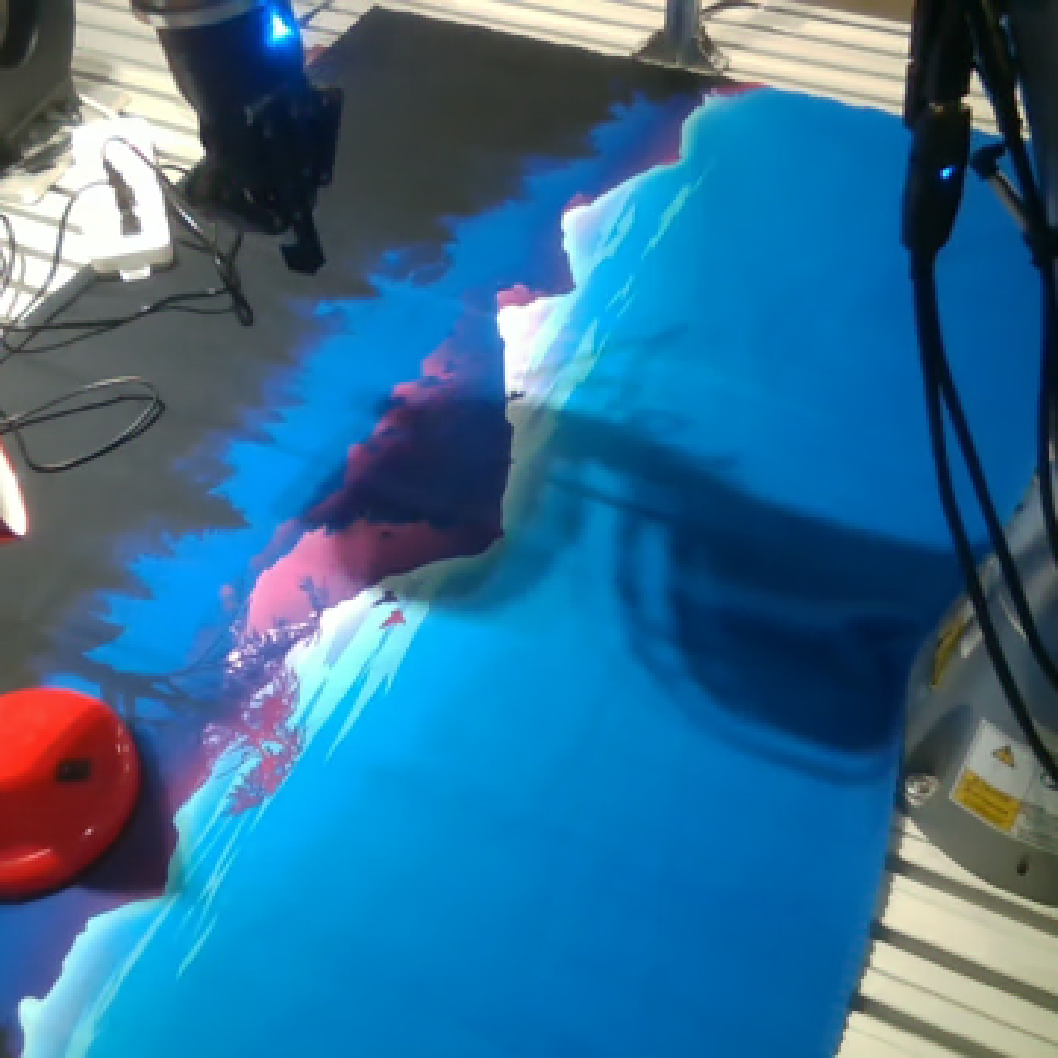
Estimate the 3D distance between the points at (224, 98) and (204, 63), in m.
0.022
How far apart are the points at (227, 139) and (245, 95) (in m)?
0.028
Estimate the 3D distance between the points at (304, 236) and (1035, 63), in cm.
44.4
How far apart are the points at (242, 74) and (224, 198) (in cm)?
6.7
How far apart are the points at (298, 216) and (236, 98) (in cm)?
9.4
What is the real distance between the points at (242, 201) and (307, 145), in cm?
5.9
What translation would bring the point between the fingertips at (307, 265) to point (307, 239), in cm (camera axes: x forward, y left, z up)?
-2.4, -0.3, 1.1
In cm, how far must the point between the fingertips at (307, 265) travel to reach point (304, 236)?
2.9
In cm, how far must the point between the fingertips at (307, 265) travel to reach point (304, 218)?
3.4
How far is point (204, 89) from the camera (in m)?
0.727
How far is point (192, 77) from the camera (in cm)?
72.5
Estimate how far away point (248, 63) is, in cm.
71.5
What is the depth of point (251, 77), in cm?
72.1
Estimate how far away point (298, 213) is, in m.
0.806
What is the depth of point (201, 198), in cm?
75.2
